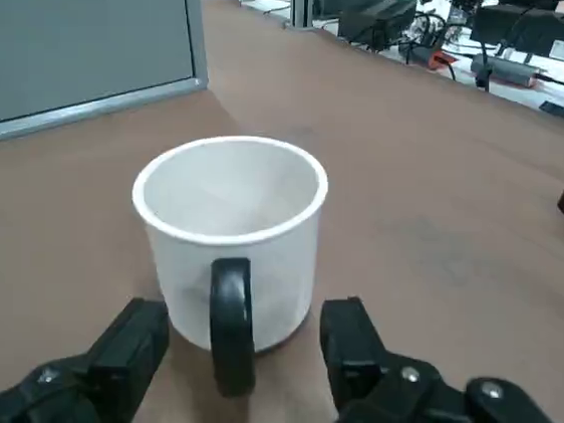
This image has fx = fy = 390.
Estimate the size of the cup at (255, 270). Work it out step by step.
Real size ≈ 11.8 cm
Opposite edges: (213, 138), (278, 342)
Size in the image = √((278 - 213)² + (342 - 138)²) = 214 px
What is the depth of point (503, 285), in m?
0.245
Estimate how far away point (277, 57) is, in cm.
70.8
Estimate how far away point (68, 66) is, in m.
0.442
